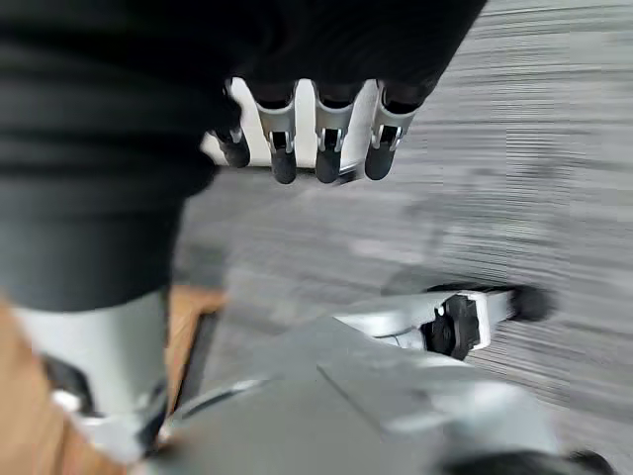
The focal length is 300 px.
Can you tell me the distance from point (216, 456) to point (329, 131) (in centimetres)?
14.5

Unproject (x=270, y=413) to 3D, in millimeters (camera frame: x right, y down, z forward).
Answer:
(-11, 50, 90)

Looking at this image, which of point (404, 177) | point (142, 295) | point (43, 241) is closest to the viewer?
point (43, 241)

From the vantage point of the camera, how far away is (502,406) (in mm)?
86

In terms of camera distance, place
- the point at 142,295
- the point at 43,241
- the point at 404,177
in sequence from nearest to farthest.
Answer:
1. the point at 43,241
2. the point at 142,295
3. the point at 404,177

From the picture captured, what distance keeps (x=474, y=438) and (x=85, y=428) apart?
0.126 m

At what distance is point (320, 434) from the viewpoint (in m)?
0.079

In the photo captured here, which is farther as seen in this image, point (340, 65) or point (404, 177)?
point (404, 177)

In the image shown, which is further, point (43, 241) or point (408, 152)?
point (408, 152)

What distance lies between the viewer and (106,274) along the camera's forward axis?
0.210 ft

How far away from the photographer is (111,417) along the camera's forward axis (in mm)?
99

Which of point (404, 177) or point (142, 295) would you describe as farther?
point (404, 177)

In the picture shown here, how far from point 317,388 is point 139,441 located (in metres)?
0.068

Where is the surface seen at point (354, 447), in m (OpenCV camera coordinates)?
(0.012, 0.050, 0.074)

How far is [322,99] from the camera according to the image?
0.450ft

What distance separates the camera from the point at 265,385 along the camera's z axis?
0.103 meters

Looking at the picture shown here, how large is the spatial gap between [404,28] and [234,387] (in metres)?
0.114

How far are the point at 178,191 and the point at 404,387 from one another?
3.34 inches

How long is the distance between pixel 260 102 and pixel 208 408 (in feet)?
0.405

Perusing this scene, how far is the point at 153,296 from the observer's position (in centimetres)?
7.9

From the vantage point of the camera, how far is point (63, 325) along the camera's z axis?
0.070m

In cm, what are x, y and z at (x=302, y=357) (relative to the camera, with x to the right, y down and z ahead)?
(-0.2, 4.4, 12.0)

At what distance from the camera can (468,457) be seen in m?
0.069
